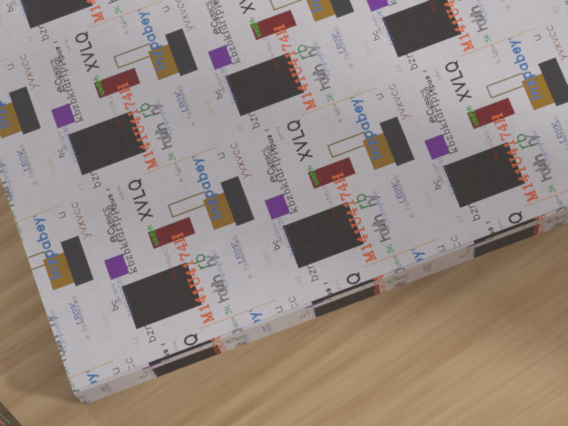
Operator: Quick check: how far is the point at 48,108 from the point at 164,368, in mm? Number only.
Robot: 104
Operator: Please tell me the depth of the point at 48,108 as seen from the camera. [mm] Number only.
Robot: 726
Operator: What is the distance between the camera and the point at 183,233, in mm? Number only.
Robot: 708
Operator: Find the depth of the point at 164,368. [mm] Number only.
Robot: 708
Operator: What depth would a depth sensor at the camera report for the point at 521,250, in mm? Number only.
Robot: 719
